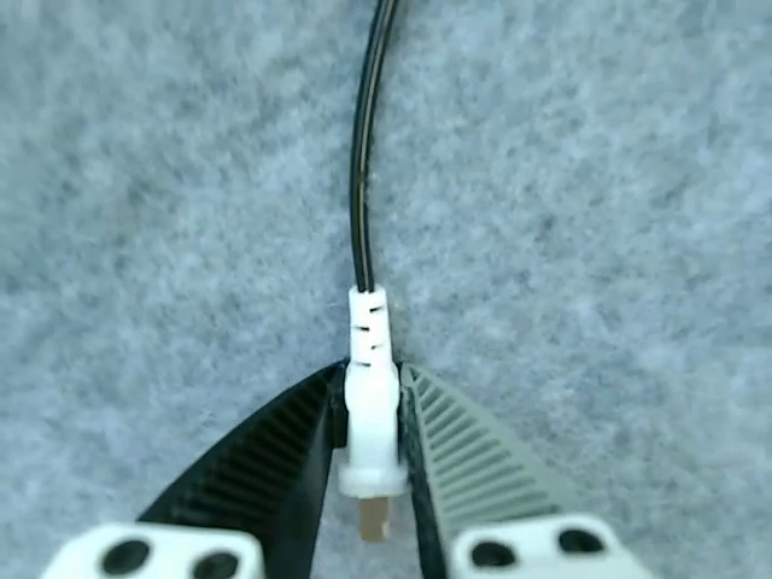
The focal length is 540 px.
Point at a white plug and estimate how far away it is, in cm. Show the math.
Location: (374, 473)
Endpoints: (344, 393), (399, 393)
Span in the image = 399 − 344 = 55 px
True span ≈ 1.1 cm
Distance = focal length × true span / span in the image = 540 × 1.1 / 55 = 10.8 cm
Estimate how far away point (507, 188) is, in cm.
9.3
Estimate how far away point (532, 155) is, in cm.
9.0
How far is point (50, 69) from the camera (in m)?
0.09
